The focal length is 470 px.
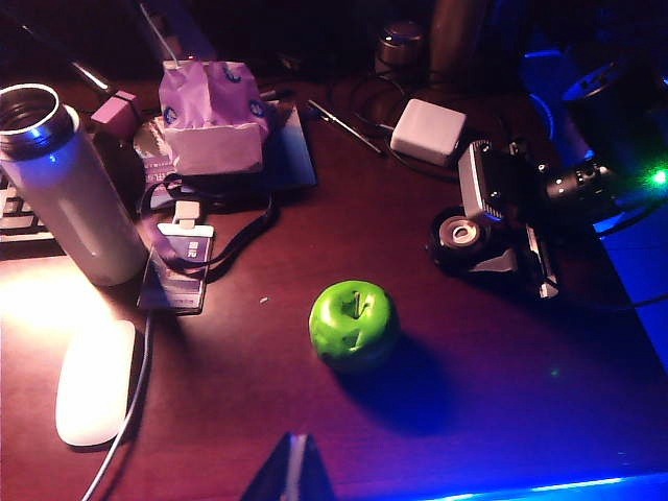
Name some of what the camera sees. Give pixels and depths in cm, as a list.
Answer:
- cap (459, 235): 48.7 cm

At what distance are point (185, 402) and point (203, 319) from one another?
82 mm

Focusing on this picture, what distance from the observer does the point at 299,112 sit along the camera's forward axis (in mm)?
649

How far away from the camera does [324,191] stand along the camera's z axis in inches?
22.50

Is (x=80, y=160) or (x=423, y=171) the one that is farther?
(x=423, y=171)

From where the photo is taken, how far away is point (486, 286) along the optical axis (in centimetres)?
50.1

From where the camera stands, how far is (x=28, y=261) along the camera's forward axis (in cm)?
50.2

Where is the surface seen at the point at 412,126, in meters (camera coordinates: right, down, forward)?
(0.088, -0.157, 0.596)

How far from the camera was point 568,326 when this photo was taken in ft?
1.564

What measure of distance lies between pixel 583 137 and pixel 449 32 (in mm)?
305

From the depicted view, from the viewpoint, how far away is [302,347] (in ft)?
1.496

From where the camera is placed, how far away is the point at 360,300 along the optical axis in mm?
412

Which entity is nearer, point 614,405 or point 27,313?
point 614,405

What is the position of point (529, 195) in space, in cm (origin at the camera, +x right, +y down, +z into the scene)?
(17.3, -5.2, 43.9)

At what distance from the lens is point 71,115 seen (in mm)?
363

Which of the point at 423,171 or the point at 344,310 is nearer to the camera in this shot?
the point at 344,310

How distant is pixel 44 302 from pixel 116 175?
0.153 m

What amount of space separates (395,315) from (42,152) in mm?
298
